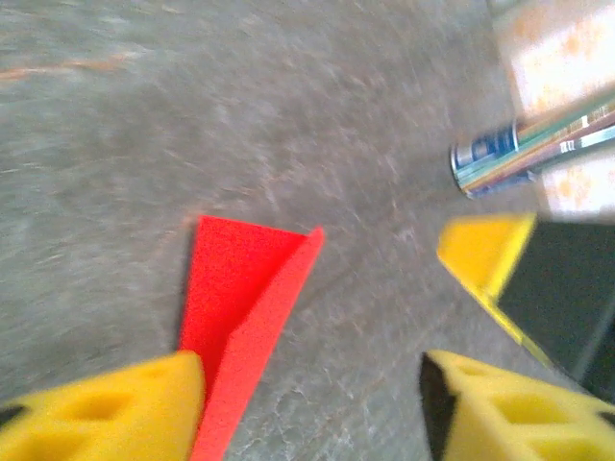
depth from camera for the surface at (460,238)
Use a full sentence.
The z-distance from the camera to the surface at (460,238) is 161 mm.
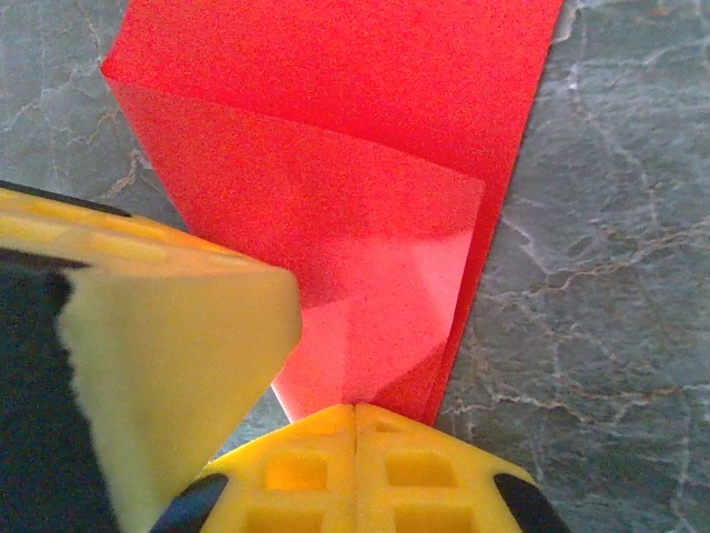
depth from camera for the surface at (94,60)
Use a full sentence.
The z-distance from the camera to the surface at (94,60) is 119 mm.
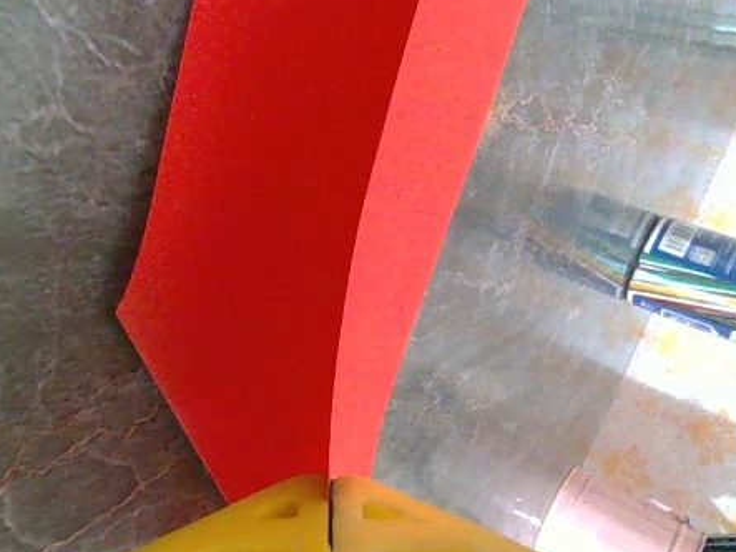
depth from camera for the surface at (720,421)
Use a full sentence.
The z-distance from the camera to the surface at (720,421) is 673 mm.
